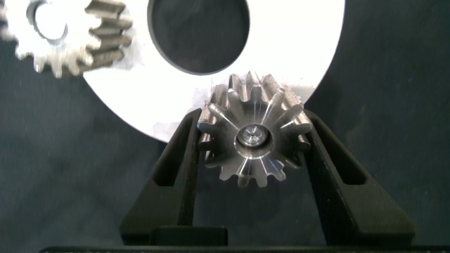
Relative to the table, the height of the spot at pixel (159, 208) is 0.076 m.
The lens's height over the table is 0.128 m.
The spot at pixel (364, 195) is 0.069 m above the table.
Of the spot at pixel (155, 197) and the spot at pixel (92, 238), the spot at pixel (92, 238) is lower.
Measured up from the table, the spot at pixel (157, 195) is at 0.071 m.
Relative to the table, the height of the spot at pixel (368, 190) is 0.067 m.
